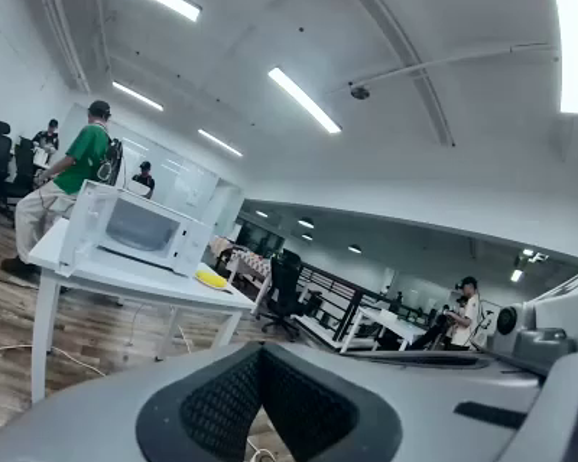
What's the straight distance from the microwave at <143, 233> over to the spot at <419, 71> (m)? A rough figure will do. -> Around 3.0 m
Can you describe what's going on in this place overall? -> This is a bright indoor workspace with white walls, long ceiling lights and a wood-look floor. A white table with a microwave and something yellow on it stands on the left, and several people are spread around the room. Desks and office chairs can be seen farther back.
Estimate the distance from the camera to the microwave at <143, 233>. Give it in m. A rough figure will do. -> Around 0.9 m
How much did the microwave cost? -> I can't tell that from the photo.
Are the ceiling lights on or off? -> The ceiling lights are on.
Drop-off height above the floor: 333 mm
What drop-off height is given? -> The given drop-off height is 333 mm above the floor.
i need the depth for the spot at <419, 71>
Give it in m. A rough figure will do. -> Around 2.0 m
